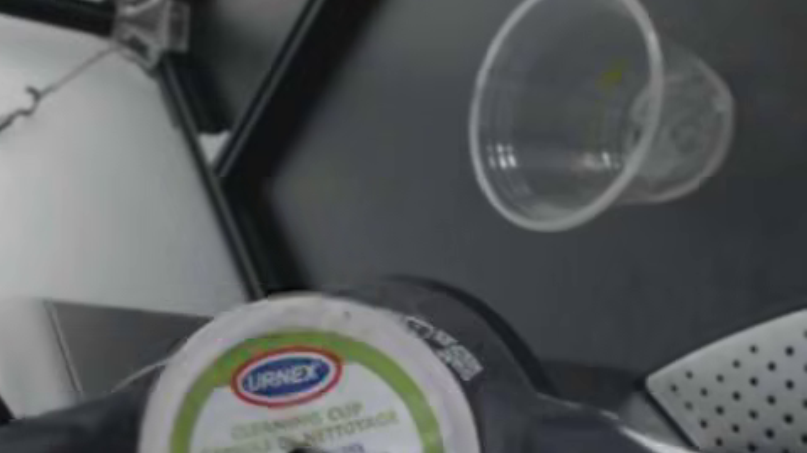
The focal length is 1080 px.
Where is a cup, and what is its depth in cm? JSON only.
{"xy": [595, 113], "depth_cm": 45.9}
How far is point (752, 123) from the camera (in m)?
0.399
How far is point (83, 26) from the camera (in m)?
0.771
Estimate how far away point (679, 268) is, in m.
0.424
